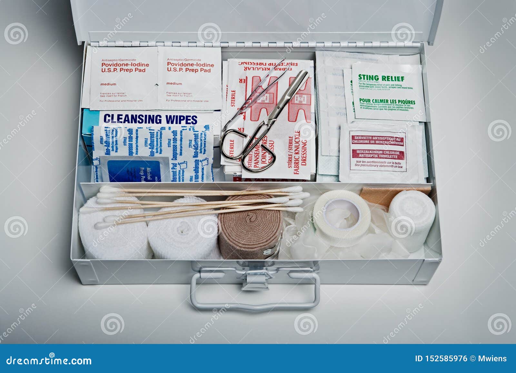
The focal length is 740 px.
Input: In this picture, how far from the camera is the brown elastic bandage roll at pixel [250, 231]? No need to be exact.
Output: 546 mm
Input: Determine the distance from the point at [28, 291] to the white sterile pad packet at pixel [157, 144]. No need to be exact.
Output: 150 mm
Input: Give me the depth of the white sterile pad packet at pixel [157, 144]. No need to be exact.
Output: 581 mm
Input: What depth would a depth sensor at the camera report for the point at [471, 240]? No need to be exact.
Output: 592 mm
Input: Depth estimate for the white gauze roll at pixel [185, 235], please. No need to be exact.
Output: 545 mm
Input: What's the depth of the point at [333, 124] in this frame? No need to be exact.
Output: 596 mm
